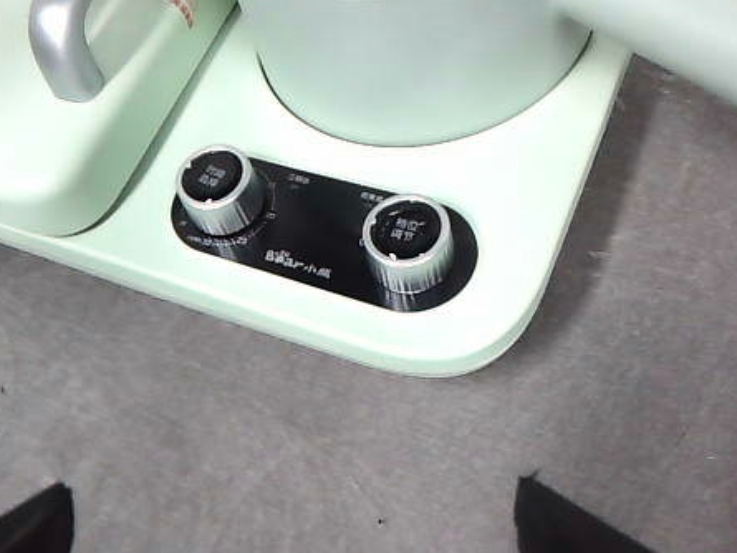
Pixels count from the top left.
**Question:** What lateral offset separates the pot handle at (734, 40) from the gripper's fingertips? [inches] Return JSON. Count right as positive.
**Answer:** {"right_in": 5.3}

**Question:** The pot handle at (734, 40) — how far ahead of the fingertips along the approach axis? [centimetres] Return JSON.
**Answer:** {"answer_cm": 14.4}

